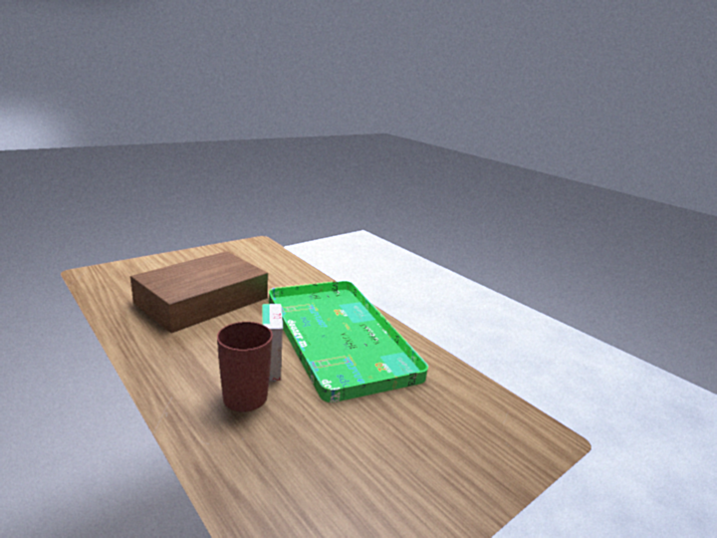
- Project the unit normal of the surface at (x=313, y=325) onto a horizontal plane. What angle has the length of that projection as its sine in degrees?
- 0 degrees
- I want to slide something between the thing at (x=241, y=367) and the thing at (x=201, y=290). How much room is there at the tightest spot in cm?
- 13.7 centimetres
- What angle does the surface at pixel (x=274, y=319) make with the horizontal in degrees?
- 0 degrees
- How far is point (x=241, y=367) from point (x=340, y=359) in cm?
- 15.6 centimetres
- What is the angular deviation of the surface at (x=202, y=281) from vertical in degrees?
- 90 degrees
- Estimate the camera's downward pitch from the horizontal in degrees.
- 24 degrees
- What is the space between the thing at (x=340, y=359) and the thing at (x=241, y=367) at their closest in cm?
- 5.1 centimetres
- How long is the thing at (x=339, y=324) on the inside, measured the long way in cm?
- 24.6 centimetres
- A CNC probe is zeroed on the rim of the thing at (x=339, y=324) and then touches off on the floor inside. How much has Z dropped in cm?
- 1.6 centimetres
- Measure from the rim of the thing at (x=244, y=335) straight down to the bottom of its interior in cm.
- 7.4 centimetres
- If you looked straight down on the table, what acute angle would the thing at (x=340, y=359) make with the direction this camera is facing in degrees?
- 26 degrees
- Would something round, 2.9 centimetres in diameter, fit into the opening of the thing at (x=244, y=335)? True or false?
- true
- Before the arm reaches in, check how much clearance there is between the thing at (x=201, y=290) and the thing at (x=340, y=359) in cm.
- 0.5 centimetres
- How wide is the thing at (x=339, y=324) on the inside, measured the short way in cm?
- 13.0 centimetres
